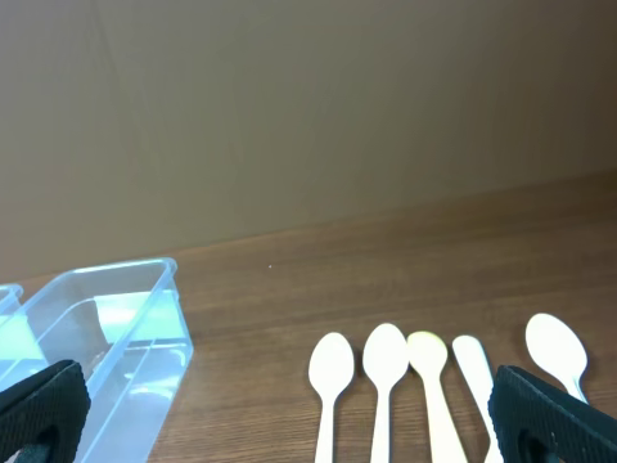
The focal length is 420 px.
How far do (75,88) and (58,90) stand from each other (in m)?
0.023

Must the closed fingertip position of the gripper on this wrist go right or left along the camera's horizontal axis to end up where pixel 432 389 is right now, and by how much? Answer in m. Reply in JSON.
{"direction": "right", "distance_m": 0.097}

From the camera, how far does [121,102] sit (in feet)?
1.753

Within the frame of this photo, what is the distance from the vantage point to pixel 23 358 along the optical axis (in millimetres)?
352

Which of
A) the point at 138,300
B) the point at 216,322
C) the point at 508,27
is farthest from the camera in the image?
the point at 508,27

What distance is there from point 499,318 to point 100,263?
568 millimetres

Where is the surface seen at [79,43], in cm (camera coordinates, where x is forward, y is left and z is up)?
(49.8, 28.4, 23.3)

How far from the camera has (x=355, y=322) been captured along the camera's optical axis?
40.9cm

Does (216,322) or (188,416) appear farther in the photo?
(216,322)

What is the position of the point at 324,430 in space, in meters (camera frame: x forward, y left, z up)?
(0.302, -0.011, -0.144)

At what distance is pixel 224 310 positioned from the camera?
0.467 m

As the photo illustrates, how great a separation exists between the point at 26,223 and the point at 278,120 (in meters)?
0.416

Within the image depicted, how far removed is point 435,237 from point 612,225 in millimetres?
191

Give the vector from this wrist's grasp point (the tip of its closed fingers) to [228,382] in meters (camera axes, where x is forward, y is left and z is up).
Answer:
(0.269, 0.066, -0.099)

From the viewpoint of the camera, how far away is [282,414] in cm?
32.3

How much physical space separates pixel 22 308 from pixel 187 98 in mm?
317

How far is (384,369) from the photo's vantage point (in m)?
0.333

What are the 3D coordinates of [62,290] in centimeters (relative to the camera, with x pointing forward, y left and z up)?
(38.6, 23.6, -5.6)

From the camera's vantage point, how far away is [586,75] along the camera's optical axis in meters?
0.550

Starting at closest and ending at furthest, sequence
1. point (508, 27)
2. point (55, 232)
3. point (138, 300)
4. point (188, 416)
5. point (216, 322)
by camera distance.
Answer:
point (188, 416) → point (138, 300) → point (216, 322) → point (508, 27) → point (55, 232)

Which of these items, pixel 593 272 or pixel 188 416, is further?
pixel 593 272

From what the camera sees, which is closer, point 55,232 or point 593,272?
point 593,272

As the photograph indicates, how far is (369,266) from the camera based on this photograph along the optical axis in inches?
19.52

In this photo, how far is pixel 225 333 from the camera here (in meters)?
0.428

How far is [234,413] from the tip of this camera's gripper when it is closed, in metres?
0.267

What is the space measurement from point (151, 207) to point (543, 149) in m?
0.564

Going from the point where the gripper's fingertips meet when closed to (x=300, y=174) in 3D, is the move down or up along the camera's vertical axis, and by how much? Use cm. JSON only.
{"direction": "up", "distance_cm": 11.5}
